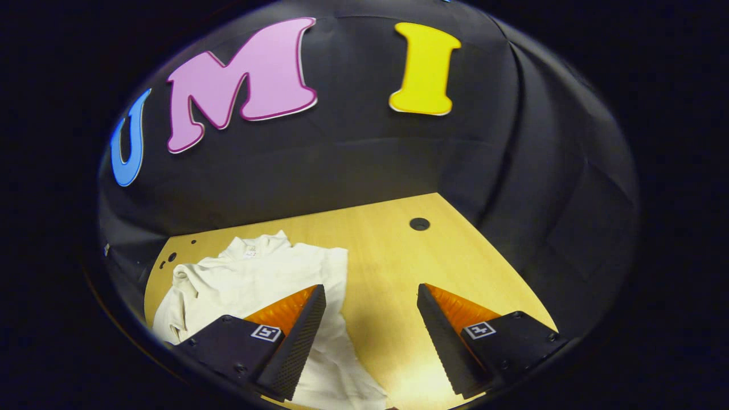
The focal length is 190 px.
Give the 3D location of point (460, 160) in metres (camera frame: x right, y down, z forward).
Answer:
(0.297, -0.177, 0.498)

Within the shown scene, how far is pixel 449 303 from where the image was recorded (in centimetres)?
10.0

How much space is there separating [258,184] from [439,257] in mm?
463

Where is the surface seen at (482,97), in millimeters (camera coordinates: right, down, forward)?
(336, -369, 343)

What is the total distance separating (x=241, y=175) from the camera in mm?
355

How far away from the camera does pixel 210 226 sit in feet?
1.45

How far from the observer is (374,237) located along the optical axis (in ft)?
1.42

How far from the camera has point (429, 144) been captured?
0.44 m

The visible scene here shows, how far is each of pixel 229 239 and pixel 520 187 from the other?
936mm

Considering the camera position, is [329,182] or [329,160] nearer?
[329,160]

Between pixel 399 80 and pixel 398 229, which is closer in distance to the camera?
pixel 399 80

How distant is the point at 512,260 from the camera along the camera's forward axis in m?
0.50

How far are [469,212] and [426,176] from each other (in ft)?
0.82

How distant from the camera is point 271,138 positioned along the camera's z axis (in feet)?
1.05

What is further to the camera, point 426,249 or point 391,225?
point 391,225

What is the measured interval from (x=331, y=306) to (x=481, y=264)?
313 mm

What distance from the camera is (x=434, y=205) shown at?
527mm

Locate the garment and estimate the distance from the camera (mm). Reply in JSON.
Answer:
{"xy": [256, 279], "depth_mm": 300}
